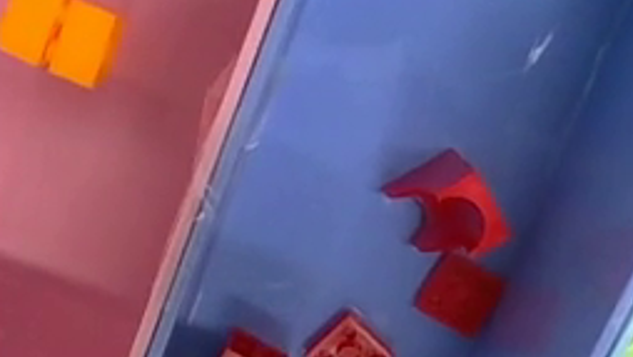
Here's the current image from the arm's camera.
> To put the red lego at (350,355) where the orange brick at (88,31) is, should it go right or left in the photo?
left
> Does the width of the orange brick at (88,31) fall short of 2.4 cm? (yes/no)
yes
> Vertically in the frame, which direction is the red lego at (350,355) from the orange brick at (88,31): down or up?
down
